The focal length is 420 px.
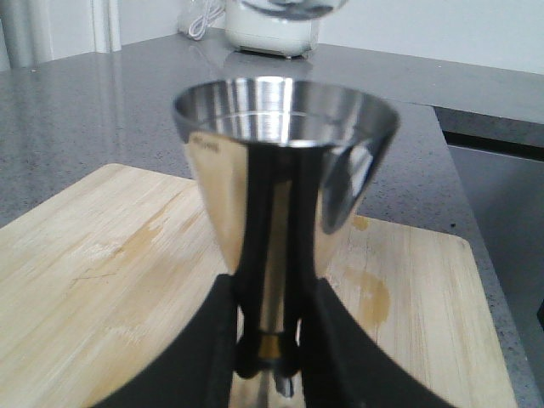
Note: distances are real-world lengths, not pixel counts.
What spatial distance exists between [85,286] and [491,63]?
121.0 cm

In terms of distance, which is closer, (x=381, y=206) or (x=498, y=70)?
(x=381, y=206)

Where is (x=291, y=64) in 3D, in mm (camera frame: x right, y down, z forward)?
(41, -266, 910)

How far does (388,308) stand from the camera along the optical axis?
219mm

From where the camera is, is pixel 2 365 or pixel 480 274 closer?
pixel 2 365

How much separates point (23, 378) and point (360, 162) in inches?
6.44

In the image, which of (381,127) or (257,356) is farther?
(381,127)

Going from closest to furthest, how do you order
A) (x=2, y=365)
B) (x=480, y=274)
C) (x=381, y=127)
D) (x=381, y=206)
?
(x=381, y=127) → (x=2, y=365) → (x=480, y=274) → (x=381, y=206)

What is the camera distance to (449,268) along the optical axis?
258 mm

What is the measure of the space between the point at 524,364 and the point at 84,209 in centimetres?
26.7

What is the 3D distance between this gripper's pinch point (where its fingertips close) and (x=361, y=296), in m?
0.123

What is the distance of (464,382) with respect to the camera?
18.3 cm

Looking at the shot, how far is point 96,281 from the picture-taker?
215mm

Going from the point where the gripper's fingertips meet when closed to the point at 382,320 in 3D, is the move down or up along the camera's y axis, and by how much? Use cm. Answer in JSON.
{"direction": "down", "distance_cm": 3.4}

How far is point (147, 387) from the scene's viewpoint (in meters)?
0.063

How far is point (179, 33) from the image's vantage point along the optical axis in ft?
3.581

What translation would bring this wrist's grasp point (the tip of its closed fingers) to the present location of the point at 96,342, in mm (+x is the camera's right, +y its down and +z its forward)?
(-75, 34, 66)

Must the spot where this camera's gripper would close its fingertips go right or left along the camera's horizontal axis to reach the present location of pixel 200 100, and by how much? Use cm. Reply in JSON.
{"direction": "left", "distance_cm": 1.7}

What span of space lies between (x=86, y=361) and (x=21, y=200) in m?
0.186

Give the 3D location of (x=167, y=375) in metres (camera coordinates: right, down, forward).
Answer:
(-0.017, 0.030, 0.068)

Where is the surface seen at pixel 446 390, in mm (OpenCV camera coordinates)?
(74, 86, 179)

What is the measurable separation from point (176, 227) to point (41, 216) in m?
0.083

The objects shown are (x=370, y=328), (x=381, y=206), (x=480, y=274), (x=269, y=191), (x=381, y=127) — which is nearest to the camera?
(x=269, y=191)

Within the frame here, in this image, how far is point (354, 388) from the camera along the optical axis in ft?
0.215

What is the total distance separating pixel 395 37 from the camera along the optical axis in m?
1.174

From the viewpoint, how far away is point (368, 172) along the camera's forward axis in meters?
0.079
